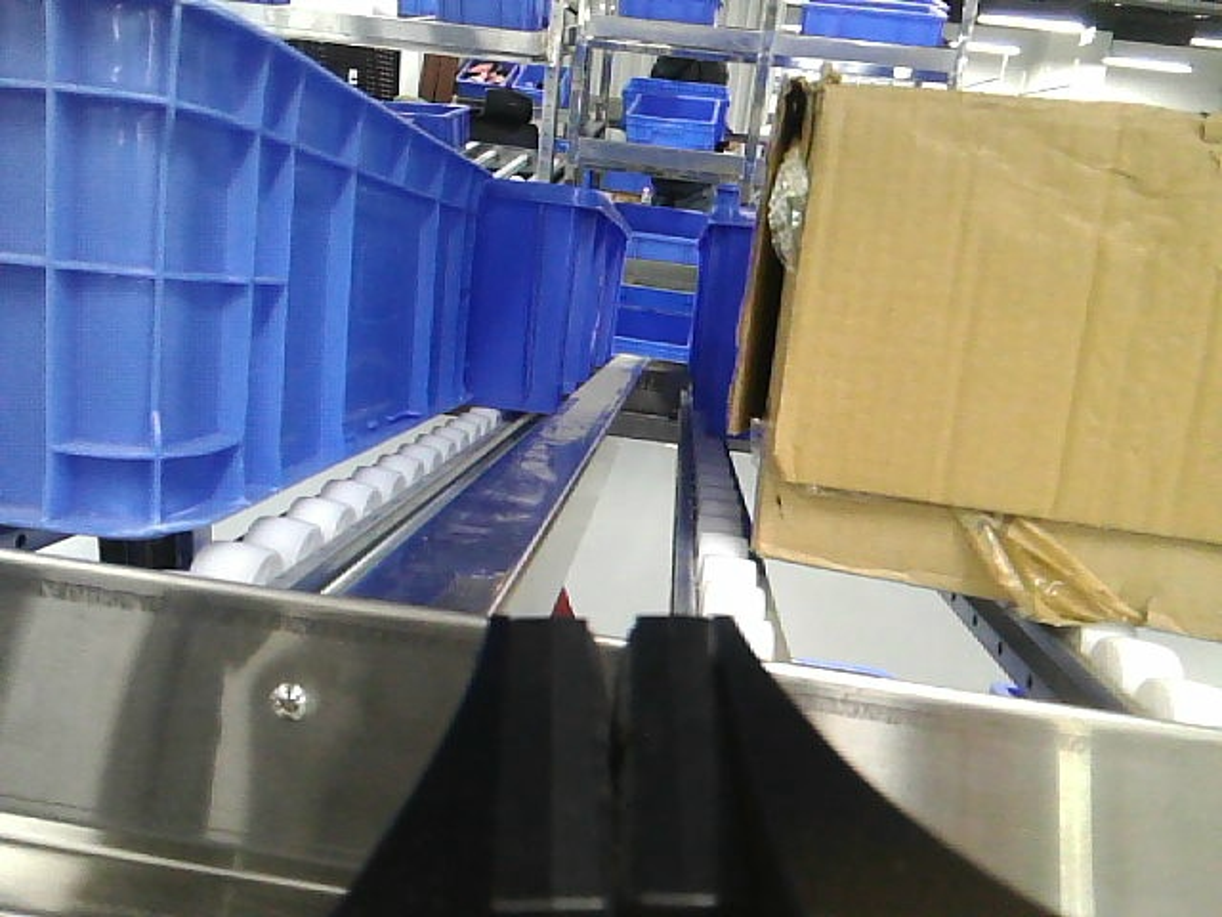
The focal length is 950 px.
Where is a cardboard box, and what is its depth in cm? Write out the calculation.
Position in the image: (990, 335)
Edges: (971, 592), (1006, 99)
Apparent size = √((1006 - 971)² + (592 - 99)²) = 494 px
Real size ≈ 19.6 cm
Depth = focal length × real size / apparent size = 950 × 19.6 / 494 = 37.7 cm
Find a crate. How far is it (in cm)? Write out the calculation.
Position in the image: (545, 287)
Edges: (533, 410), (557, 185)
Apparent size = √((557 - 533)² + (410 - 185)²) = 226 px
Real size ≈ 16.9 cm
Depth = focal length × real size / apparent size = 950 × 16.9 / 226 = 71.0 cm
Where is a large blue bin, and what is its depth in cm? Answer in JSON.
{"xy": [732, 224], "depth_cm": 70.0}
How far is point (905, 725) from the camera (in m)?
0.23
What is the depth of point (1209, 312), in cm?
36.1
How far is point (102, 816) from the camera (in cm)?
23.8
